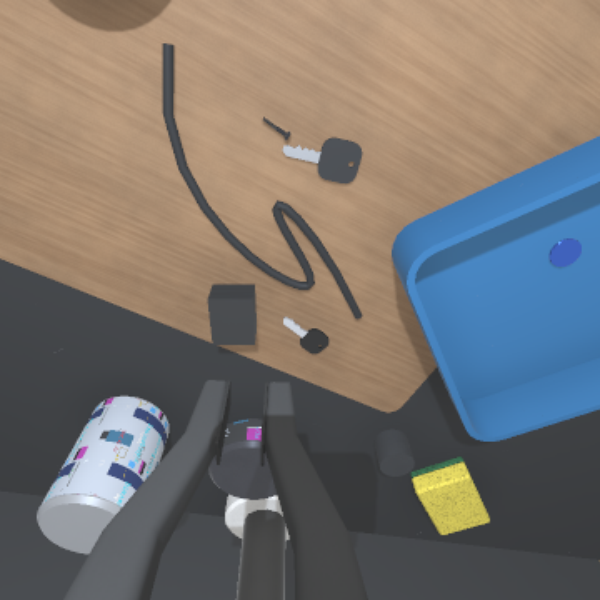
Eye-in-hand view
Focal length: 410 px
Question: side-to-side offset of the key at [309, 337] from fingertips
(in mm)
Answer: right by 31 mm

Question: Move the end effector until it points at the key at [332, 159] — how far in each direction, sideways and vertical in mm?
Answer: right by 44 mm; up by 47 mm

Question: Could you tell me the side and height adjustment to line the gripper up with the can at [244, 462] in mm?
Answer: left by 28 mm; down by 222 mm

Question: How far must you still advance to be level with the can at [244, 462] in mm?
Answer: about 156 mm

